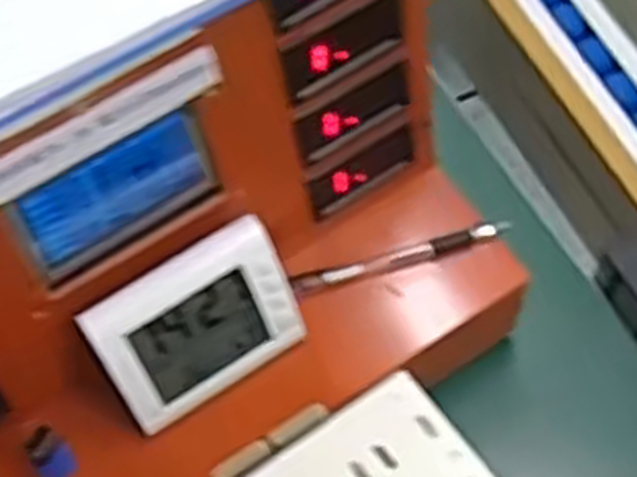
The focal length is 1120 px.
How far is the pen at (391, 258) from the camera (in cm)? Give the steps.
Edge pixels: (292, 289), (510, 227)
Physical size across the view: about 14.1 cm
Apparent size = sqrt((510 - 292)^2 + (289 - 227)^2) = 227 px
Depth = focal length * physical size / apparent size = 1120 * 14.1 / 227 = 69.6 cm
